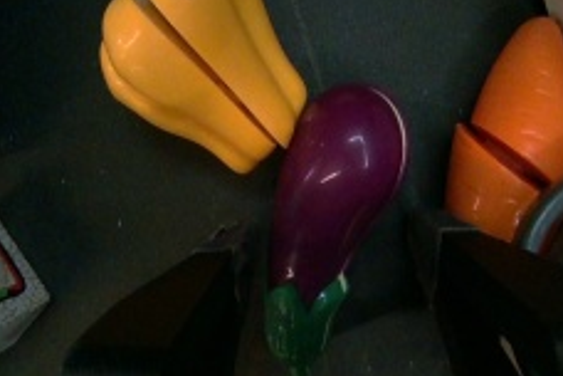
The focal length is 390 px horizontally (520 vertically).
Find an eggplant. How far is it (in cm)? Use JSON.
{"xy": [337, 184], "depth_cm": 12.0}
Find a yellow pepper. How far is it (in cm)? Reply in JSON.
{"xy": [201, 45], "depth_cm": 10.9}
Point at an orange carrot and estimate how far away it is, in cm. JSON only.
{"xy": [512, 115], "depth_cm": 12.8}
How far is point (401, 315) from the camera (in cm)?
15.6
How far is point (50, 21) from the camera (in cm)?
15.2
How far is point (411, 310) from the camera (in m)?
0.156
